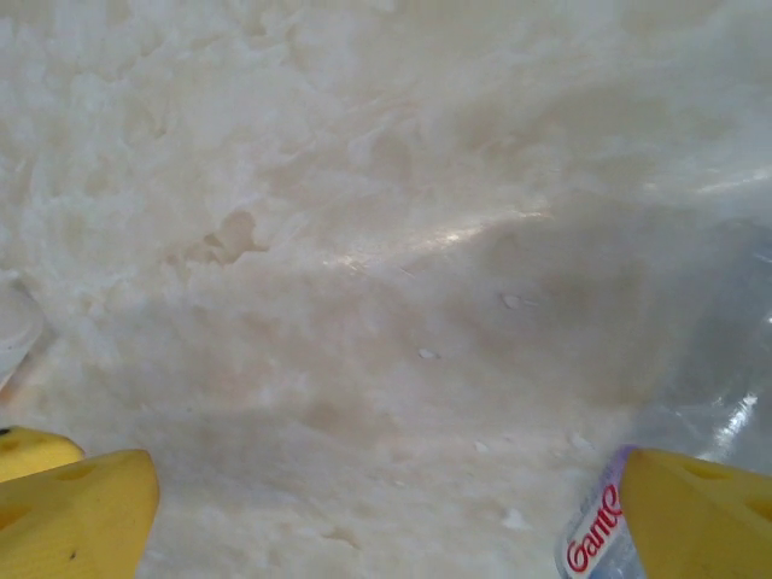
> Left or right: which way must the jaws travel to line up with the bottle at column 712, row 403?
right
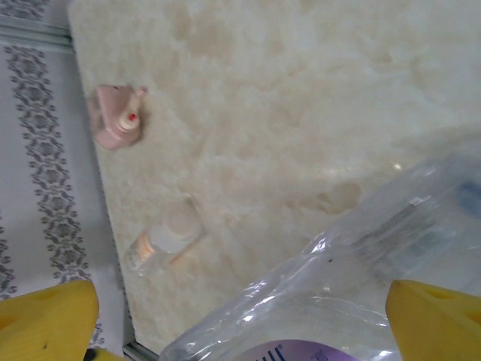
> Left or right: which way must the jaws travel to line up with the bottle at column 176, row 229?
left
